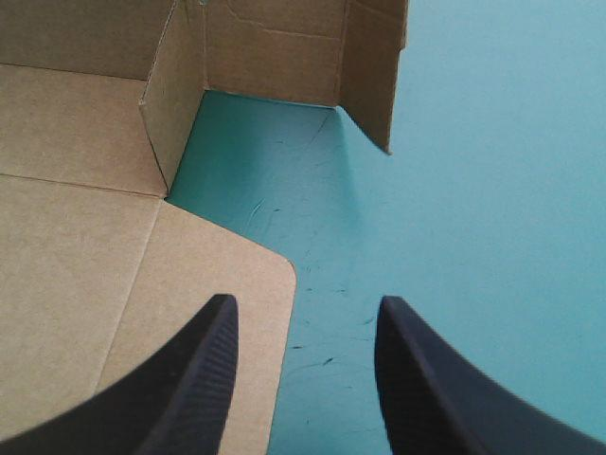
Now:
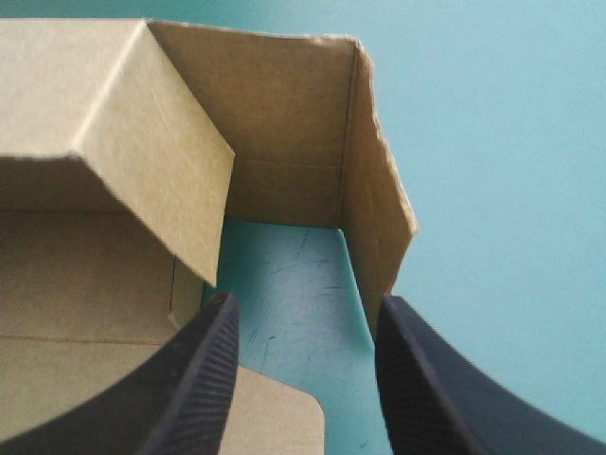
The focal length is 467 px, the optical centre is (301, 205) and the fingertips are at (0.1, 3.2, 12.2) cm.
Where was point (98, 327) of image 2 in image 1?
[67, 171]
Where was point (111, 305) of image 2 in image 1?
[84, 154]
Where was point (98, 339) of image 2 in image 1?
[65, 182]
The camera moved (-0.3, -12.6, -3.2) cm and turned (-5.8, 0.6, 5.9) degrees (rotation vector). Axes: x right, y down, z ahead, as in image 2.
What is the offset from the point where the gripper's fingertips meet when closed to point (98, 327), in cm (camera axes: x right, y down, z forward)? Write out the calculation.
Match in image 1: (67, 171)
Lens distortion: small
Corrected for the turn = (67, 171) rotated by (5.8, -0.6, -5.9) degrees = (54, 148)
Disparity in y = 148 - 327 = -179 px
Pixels from centre = 148 - 205 = -57 px
Depth = (focal length × move down - pixels from centre × move ahead) / disparity = (467 × (-12.6) - (-57) × (-3.2)) / (-179) = (-5884.2 - 182.4) / (-179) = -6066.6 / (-179) = 33.9 cm
Right of the camera = (x - centre x) × depth / focal length = (98 - 301) × 33.9 / 467 = -14.7 cm
Down from the camera = (y - centre y) × depth / focal length = (327 - 205) × 33.9 / 467 = 8.9 cm
From the fingertips = (right, down, depth) - fingertips = (-14.7, 8.9, 33.9) - (0.1, 3.2, 12.2) = (-14.8, 5.7, 21.7) cm
Is that point where the fingertips would close? no
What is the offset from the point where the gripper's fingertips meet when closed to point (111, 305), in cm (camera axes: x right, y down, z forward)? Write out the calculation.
Match in image 1: (84, 154)
Lens distortion: small
Corrected for the turn = (84, 154) rotated by (5.8, -0.6, -5.9) degrees = (68, 129)
Disparity in y = 129 - 305 = -176 px
Pixels from centre = 129 - 205 = -76 px
Depth = (focal length × move down - pixels from centre × move ahead) / disparity = (467 × (-12.6) - (-76) × (-3.2)) / (-176) = (-5884.2 - 243.2) / (-176) = -6127.4 / (-176) = 34.8 cm
Right of the camera = (x - centre x) × depth / focal length = (111 - 301) × 34.8 / 467 = -14.2 cm
Down from the camera = (y - centre y) × depth / focal length = (305 - 205) × 34.8 / 467 = 7.5 cm
From the fingertips = (right, down, depth) - fingertips = (-14.2, 7.5, 34.8) - (0.1, 3.2, 12.2) = (-14.3, 4.3, 22.6) cm
Is that point where the fingertips would close? no
